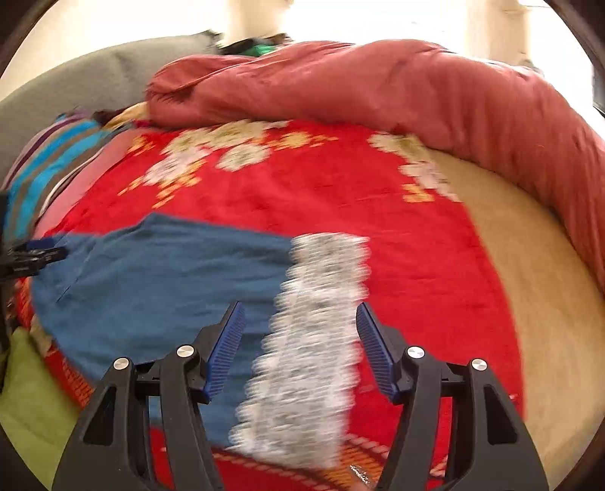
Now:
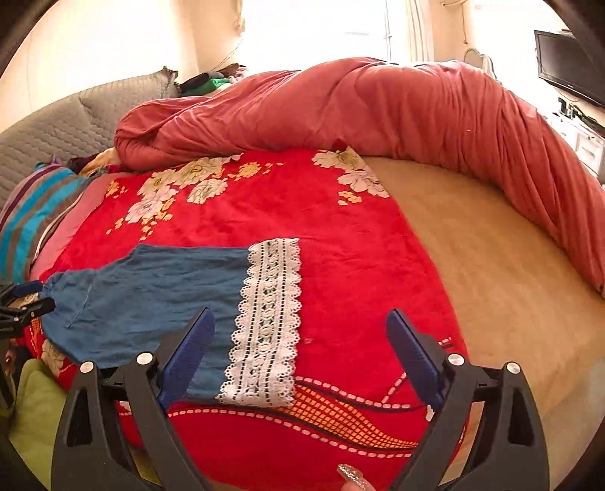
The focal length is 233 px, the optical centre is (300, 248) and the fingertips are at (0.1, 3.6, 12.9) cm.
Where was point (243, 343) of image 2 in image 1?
[272, 374]
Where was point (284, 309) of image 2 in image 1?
[340, 336]
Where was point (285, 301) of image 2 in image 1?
[342, 324]
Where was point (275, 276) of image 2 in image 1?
[331, 286]
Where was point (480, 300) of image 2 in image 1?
[541, 347]
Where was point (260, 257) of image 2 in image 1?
[310, 254]
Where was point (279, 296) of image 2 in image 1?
[334, 315]
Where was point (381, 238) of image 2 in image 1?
[453, 253]
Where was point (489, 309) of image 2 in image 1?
[547, 360]
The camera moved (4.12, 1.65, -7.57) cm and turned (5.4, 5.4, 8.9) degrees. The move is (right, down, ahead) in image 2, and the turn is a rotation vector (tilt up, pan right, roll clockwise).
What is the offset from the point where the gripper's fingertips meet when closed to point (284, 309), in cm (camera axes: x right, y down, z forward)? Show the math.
Match in image 1: (340, 336)
Lens distortion: small
Without the rotation = (340, 336) rotated by (-5.4, -5.4, -8.9) degrees = (334, 355)
Shift in x = 334 - 284 = 50 px
Pixels from centre = 334 - 300 = 34 px
Depth = (focal length * move right - pixels from centre * move ahead) / shift = (233 * 4.12 - 34 * (-7.57)) / 50 = (959.96 - (-257.38)) / 50 = 1217.34 / 50 = 24.3 cm
Right of the camera ≈ -1.7 cm
Down from the camera ≈ 6.6 cm
Offset = (right, down, depth) - fingertips = (-1.7, 6.6, 24.3) - (0.1, 3.6, 12.9) = (-1.8, 3.0, 11.4) cm
Would the fingertips close on that exact spot? no
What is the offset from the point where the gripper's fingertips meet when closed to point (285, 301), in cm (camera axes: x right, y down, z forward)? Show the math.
Match in image 1: (342, 324)
Lens distortion: small
Without the rotation = (342, 324) rotated by (-5.4, -5.4, -8.9) degrees = (334, 342)
Shift in x = 334 - 285 = 49 px
Pixels from centre = 334 - 300 = 34 px
Depth = (focal length * move right - pixels from centre * move ahead) / shift = (233 * 4.12 - 34 * (-7.57)) / 49 = (959.96 - (-257.38)) / 49 = 1217.34 / 49 = 24.8 cm
Right of the camera = (x - centre x) * depth / focal length = (285 - 300) * 24.8 / 233 = -1.6 cm
Down from the camera = (y - centre y) * depth / focal length = (301 - 248) * 24.8 / 233 = 5.6 cm
Offset = (right, down, depth) - fingertips = (-1.6, 5.6, 24.8) - (0.1, 3.6, 12.9) = (-1.7, 2.0, 11.9) cm
Would the fingertips close on that exact spot? no
